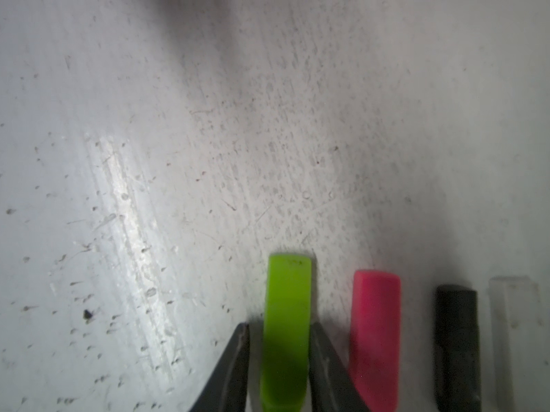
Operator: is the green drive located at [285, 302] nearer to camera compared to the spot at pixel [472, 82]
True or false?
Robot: True.
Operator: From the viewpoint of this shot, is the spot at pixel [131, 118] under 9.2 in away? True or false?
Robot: True.
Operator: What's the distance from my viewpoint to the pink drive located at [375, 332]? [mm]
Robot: That's 96 mm.
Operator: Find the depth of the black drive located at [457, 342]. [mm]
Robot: It's 98 mm away.
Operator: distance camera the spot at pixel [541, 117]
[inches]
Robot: Roughly 4.6 in from the viewpoint.
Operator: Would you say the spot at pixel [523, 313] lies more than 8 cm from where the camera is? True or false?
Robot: True.
